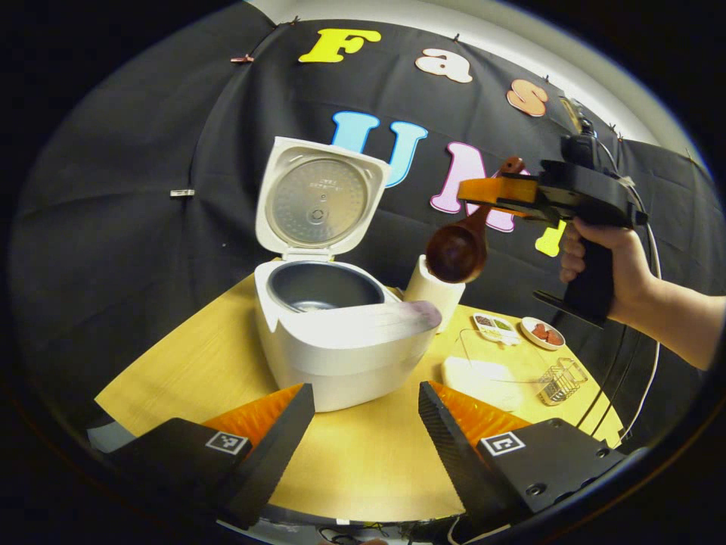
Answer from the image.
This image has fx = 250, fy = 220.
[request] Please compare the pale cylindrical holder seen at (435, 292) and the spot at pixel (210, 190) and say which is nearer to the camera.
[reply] pale cylindrical holder seen at (435, 292)
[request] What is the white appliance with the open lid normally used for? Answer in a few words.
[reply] Cooking rice
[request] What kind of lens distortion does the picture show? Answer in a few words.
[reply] Wide-angle fisheye distortion
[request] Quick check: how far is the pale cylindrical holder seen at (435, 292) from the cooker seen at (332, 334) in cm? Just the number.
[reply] 38.7
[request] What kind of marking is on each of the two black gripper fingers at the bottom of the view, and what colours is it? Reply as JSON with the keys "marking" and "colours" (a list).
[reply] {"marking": "square fiducial marker", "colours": ["black", "white"]}
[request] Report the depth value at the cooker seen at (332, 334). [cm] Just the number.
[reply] 23.4
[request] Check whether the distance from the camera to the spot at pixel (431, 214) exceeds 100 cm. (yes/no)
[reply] No.
